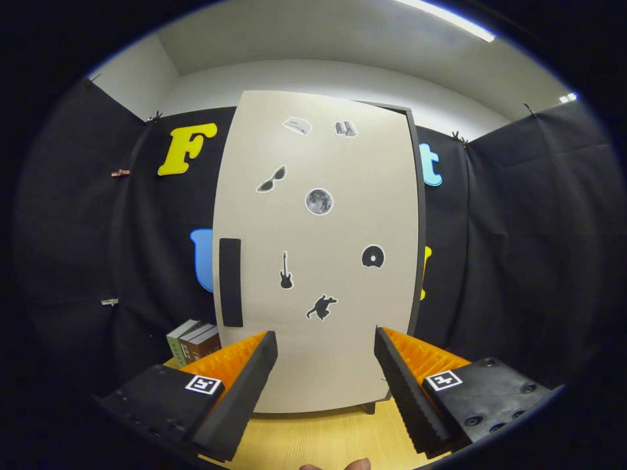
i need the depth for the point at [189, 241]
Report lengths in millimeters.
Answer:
757 mm
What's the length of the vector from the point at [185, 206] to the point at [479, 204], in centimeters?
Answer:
146.6 cm
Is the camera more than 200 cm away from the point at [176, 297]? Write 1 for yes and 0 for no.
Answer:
0
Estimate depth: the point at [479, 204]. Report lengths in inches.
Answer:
36.8 in
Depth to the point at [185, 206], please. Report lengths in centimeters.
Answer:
75.8 cm
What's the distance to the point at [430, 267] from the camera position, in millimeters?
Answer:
1009 mm
